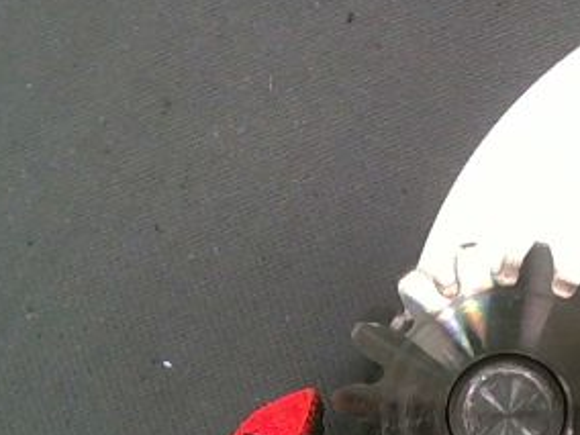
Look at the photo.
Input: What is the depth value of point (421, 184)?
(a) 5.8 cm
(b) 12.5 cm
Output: b
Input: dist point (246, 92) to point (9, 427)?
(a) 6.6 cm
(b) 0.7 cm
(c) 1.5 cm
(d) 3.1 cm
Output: a
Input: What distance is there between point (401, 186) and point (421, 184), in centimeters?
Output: 0.3 cm.
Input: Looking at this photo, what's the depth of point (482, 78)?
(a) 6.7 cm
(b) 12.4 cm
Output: b
